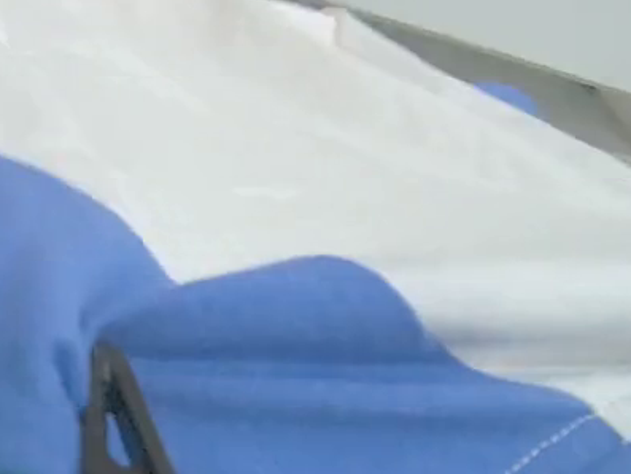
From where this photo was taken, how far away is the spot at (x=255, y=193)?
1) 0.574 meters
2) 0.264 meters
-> 2
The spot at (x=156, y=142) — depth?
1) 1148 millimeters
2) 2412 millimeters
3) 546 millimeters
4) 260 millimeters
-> 4
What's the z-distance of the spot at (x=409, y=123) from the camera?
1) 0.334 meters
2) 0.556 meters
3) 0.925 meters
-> 1
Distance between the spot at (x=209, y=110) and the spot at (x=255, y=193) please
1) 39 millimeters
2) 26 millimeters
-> 1
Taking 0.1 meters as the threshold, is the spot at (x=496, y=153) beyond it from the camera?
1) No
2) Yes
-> 2
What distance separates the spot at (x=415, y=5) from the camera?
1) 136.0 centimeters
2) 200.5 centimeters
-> 1
